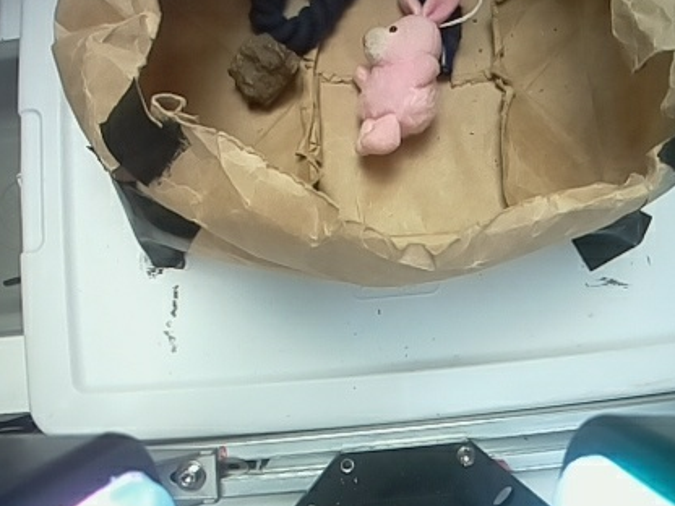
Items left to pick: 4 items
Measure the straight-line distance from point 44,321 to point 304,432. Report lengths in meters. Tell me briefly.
Between point 44,321 and point 304,432, the distance is 0.155 meters.
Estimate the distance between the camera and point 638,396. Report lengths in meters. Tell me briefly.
The range from the camera to point 638,396 is 0.274 meters.
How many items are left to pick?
There are 4 items left to pick.
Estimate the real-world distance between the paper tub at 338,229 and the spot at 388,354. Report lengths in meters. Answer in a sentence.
From the paper tub at 338,229 to the spot at 388,354 it is 0.137 meters.
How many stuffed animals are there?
Just one.
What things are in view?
A brown paper bag with black tape, a pink plush rabbit, a brown lump, and a dark twisted item are in view, on a white plastic surface with gripper parts below.
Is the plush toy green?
No, the plush toy is pink.
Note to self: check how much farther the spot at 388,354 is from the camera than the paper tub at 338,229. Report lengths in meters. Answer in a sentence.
The distance from the camera to the spot at 388,354 exceeds that to the paper tub at 338,229 by 0.120 meters.
